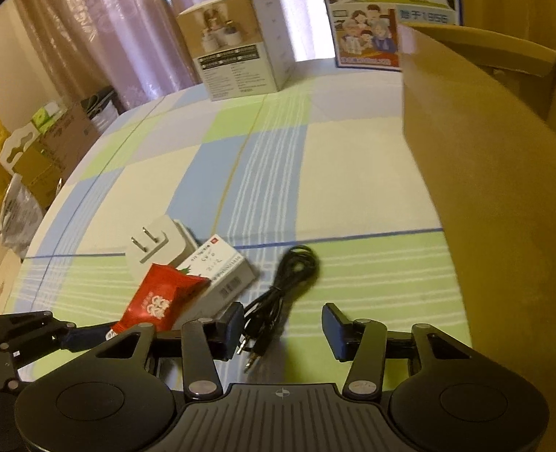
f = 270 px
From the viewpoint of this photo, point (80,305) is 230 millimeters away.
From the viewpoint of this photo, the cardboard box at (501,196) is 91 millimeters away.
From the viewpoint of this photo, point (174,263) is 200 millimeters away.
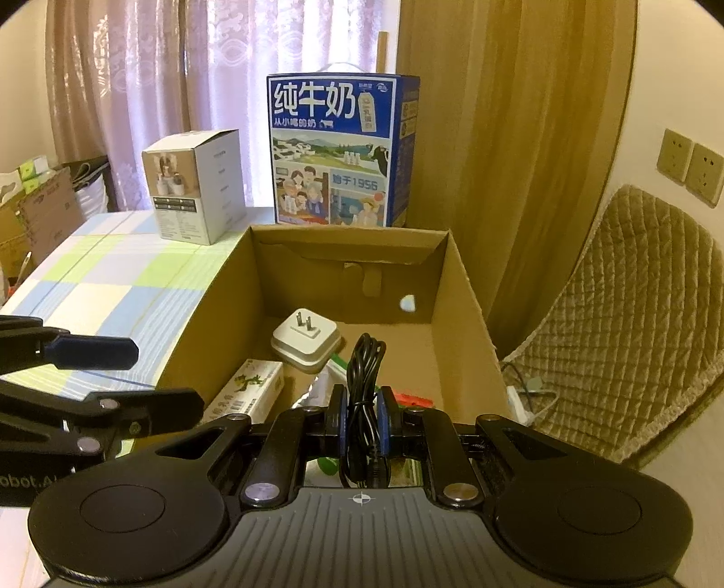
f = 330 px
From the viewpoint of this photo, the open brown cardboard box at (465,317) is 269 millimeters away.
From the viewpoint of this photo, point (457,139) is 561 millimeters away.
From the viewpoint of this photo, point (364,43) is 1031 millimeters away.
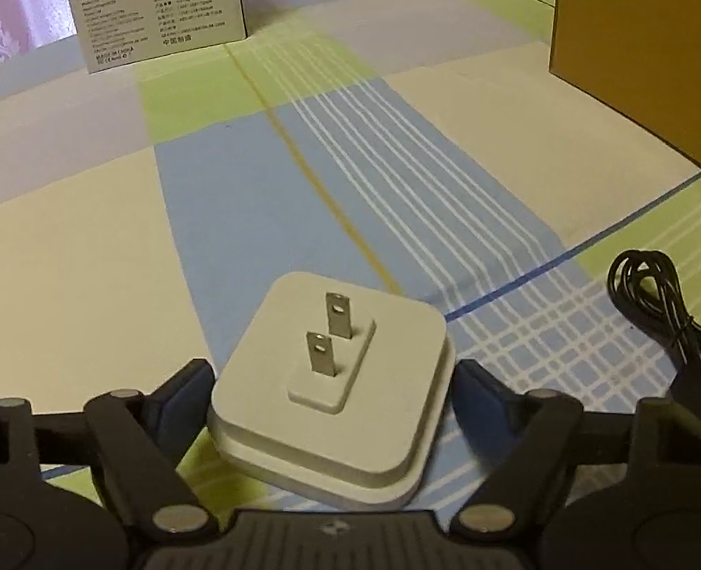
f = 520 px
From the viewpoint of this photo, the checked tablecloth at (63,252) is 214 millimeters away.
From the viewpoint of this photo, the white plug adapter at (336,392) is 130 millimeters away.
From the viewpoint of this photo, point (624,369) is 164 millimeters away.
